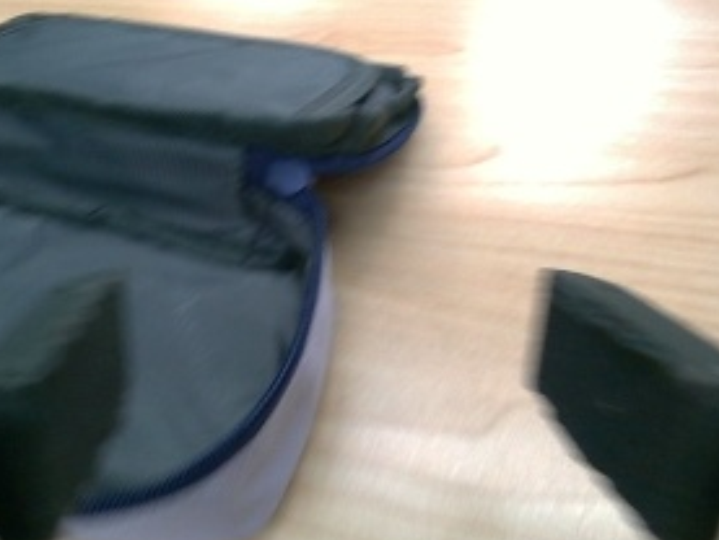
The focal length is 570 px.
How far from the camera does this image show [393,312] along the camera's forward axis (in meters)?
0.179

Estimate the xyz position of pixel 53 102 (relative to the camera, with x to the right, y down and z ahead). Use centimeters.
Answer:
(-10.1, -5.6, 17.4)

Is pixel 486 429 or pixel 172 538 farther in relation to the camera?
pixel 486 429

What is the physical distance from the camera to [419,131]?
0.223m

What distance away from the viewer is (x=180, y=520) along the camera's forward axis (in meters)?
0.133

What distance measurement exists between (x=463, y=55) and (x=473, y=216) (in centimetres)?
8.8

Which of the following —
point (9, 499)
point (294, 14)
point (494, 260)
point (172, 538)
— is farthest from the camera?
point (294, 14)

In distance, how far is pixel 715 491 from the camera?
6.9 cm

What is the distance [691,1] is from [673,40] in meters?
0.028

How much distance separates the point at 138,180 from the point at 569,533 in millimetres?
160

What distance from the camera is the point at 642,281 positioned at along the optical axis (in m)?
0.181

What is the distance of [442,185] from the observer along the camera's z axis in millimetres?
207

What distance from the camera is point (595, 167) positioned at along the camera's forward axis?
207mm

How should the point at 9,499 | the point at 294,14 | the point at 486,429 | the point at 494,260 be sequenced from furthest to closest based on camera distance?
the point at 294,14 → the point at 494,260 → the point at 486,429 → the point at 9,499

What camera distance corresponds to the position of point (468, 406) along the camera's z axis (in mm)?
162

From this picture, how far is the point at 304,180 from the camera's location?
158mm

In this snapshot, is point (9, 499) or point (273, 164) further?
point (273, 164)

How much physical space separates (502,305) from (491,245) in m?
0.022

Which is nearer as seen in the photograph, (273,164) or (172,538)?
(172,538)

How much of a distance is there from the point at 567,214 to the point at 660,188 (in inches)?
1.28

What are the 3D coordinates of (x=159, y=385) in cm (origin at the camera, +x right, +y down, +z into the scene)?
(-5.8, 3.4, 15.9)

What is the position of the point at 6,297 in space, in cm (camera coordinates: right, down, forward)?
(-12.1, 0.9, 17.9)
